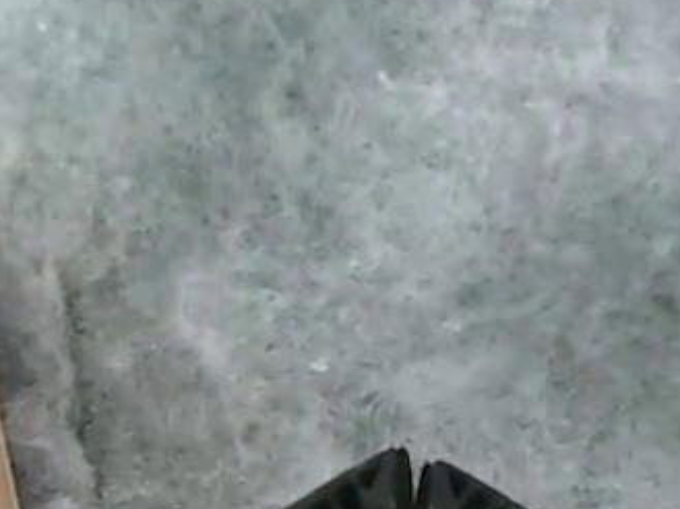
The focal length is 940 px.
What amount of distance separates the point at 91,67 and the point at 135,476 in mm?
66

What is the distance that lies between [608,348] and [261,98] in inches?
2.63

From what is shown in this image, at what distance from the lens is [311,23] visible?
150 millimetres

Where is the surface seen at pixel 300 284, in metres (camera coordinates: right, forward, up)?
(-0.006, 0.151, -0.005)

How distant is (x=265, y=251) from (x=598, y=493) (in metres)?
0.07

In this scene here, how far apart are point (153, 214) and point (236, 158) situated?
0.053ft

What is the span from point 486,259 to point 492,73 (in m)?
0.03

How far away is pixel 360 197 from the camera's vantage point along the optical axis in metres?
0.15

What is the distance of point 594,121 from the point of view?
141mm

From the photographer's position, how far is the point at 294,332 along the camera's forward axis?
0.15 metres

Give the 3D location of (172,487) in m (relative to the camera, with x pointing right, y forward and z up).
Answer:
(-0.027, 0.157, -0.038)

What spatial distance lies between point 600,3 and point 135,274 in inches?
3.31

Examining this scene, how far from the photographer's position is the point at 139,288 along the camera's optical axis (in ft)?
0.51

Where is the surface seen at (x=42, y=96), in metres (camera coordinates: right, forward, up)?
(-0.047, 0.158, 0.025)

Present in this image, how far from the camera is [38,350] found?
16.0 cm

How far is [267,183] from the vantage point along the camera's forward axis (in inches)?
5.96

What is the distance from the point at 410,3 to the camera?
0.15m

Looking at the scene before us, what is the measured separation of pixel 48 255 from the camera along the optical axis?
0.16 m
